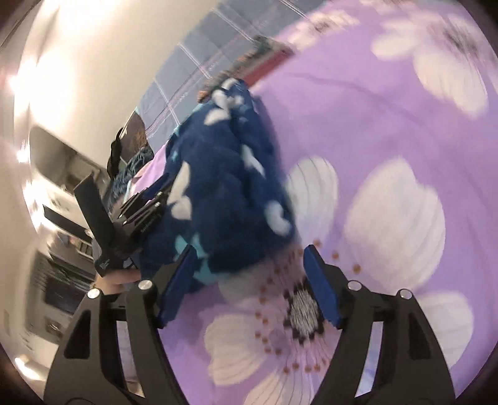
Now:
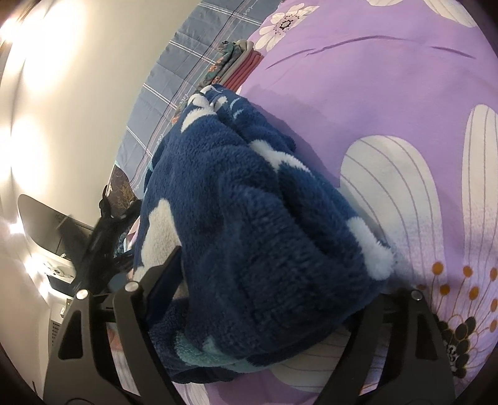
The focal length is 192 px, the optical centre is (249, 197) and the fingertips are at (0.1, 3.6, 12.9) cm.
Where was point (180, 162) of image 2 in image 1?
[200, 143]
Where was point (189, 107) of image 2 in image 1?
[213, 104]
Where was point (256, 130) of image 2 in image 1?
[249, 139]
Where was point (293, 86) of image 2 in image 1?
[291, 102]
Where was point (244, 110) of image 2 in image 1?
[248, 120]
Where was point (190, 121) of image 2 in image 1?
[211, 117]
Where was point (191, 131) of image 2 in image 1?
[210, 126]
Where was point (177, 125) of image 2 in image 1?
[202, 113]
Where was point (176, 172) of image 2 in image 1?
[197, 151]
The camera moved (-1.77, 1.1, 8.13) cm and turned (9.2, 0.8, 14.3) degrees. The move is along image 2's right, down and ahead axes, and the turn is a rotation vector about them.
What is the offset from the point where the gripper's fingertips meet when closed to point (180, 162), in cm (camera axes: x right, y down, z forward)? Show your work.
Match in image 1: (200, 143)
Lens distortion: small
Corrected for the turn = (200, 143) rotated by (-9.2, -0.8, -14.3) degrees = (191, 188)
Shift in y = 188 - 162 = 26 px
Pixels from centre = 188 - 197 = -9 px
Depth = (focal length · move down - pixels from centre · move ahead) / shift = (192 · 1.1 - (-9) · 8.13) / 26 = (211.2 - (-73.17)) / 26 = 284.37 / 26 = 10.9 cm
Right of the camera ≈ -4.1 cm
Down from the camera ≈ -2.1 cm
Offset = (right, down, depth) - fingertips = (-4.1, -2.1, 10.9) - (0.1, 3.6, 12.9) = (-4.2, -5.7, -2.0) cm
Would closing now pinch that exact spot? no
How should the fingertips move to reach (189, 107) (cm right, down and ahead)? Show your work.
Match in image 1: (213, 104)
Lens distortion: large, but it has little effect on this depth
Corrected for the turn = (213, 104) rotated by (-9.2, -0.8, -14.3) degrees = (195, 150)
Shift in y = 150 - 107 = 43 px
Pixels from centre = 150 - 197 = -47 px
Depth = (focal length · move down - pixels from centre · move ahead) / shift = (192 · 1.1 - (-47) · 8.13) / 43 = (211.2 - (-382.11)) / 43 = 593.31 / 43 = 13.8 cm
Right of the camera ≈ -4.8 cm
Down from the camera ≈ -7.3 cm
Offset = (right, down, depth) - fingertips = (-4.8, -7.3, 13.8) - (0.1, 3.6, 12.9) = (-4.9, -10.9, 0.9) cm
Would closing now pinch that exact spot? no
